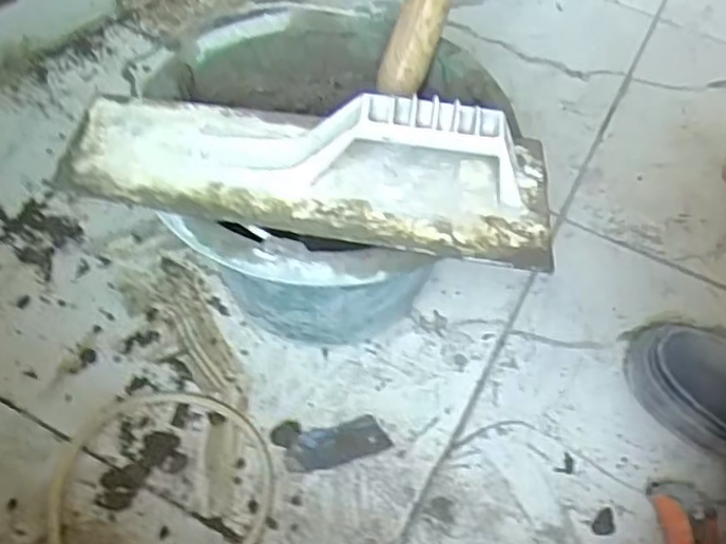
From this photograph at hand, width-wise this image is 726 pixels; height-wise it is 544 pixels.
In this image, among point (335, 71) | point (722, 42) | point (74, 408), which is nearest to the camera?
point (74, 408)

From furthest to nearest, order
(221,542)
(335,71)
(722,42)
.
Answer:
(722,42)
(335,71)
(221,542)

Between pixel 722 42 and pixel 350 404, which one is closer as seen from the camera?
pixel 350 404

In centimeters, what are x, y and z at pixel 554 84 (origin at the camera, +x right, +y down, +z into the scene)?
(21.9, -21.4, 83.6)

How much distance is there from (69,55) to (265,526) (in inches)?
22.17

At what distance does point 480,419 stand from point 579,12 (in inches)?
24.73

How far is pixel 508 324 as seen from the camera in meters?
0.616

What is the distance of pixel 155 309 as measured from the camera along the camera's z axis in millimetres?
590

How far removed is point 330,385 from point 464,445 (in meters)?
0.111

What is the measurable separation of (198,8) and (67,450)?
579 mm

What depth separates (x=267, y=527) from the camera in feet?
1.609

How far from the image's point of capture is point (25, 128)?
0.717 meters

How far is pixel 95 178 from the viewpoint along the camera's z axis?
43.5 cm

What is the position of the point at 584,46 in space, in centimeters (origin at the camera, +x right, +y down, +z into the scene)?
(26.5, -27.0, 87.4)

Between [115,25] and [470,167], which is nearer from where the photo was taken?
[470,167]

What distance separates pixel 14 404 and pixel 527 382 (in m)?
0.388

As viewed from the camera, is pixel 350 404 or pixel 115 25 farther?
pixel 115 25

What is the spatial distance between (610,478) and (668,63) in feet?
1.821

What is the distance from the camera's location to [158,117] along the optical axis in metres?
0.472

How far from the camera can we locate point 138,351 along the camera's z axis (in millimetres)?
564

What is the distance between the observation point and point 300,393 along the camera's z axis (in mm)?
558

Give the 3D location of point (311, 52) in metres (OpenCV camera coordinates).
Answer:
(-0.042, -0.179, 0.593)

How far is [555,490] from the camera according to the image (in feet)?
1.731
